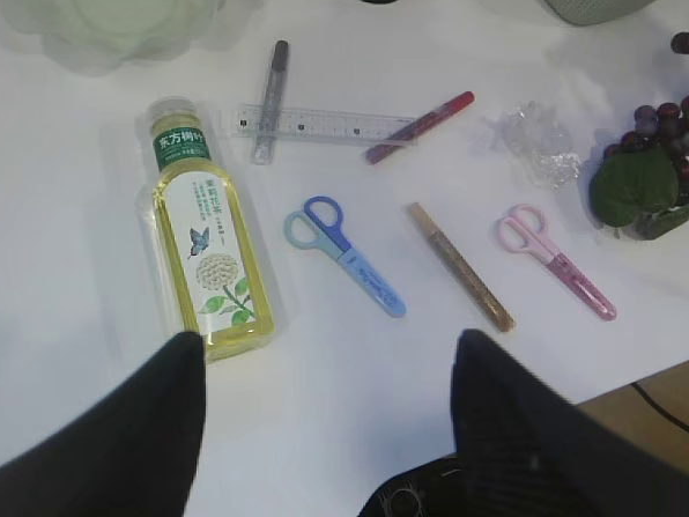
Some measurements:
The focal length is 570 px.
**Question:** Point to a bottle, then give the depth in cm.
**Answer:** (209, 250), 38.9 centimeters

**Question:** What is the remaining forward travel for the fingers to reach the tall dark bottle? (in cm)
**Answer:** not in view

